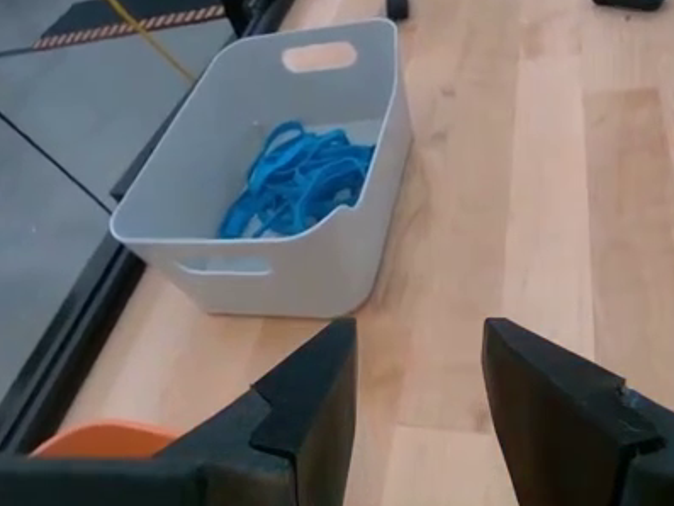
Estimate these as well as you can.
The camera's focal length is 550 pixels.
What is the distance between the camera and the pale blue-grey basket @ (x=286, y=275)? Roughly 0.29 meters.
What is the distance between the camera and the spot at (x=662, y=134)? Roughly 0.33 meters.
What is the distance between the camera and the spot at (x=165, y=201)? Roughly 0.35 meters.
